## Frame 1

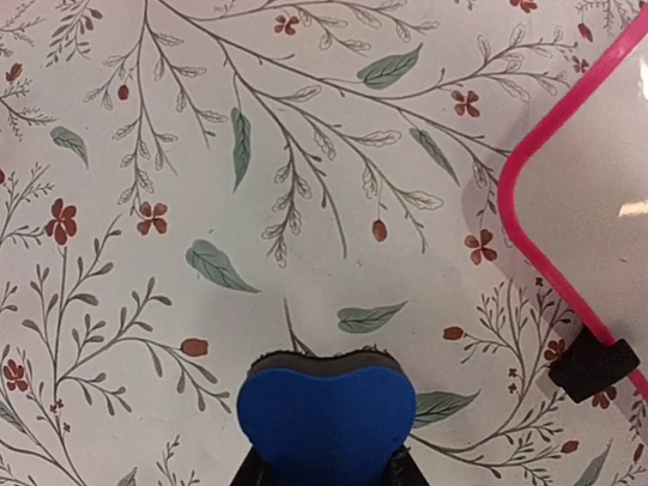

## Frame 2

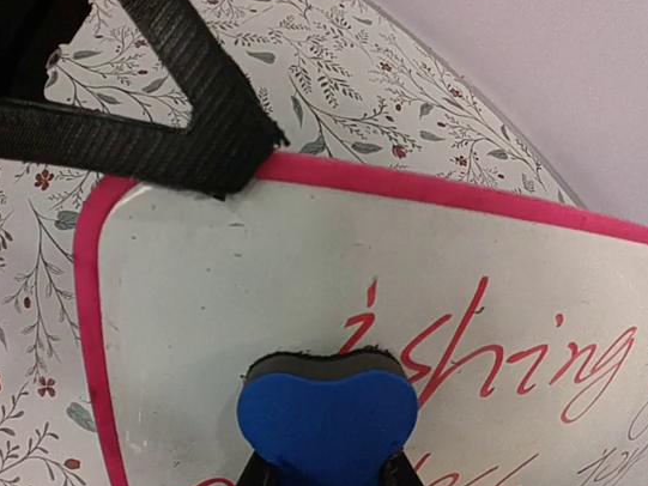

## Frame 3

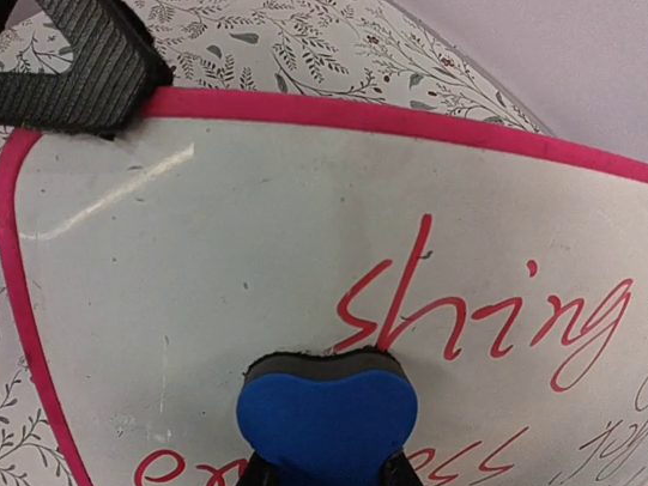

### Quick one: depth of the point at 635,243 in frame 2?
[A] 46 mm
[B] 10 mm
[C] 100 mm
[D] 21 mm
C

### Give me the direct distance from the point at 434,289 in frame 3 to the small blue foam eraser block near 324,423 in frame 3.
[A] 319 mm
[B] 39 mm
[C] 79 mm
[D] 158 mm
B

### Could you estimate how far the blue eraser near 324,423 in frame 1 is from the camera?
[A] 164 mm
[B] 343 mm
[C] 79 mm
C

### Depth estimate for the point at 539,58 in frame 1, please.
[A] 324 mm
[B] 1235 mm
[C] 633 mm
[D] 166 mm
D

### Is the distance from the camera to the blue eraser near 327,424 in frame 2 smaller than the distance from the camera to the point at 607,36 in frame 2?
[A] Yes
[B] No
A

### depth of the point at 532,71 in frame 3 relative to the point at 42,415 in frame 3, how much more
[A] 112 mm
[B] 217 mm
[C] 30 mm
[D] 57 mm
B

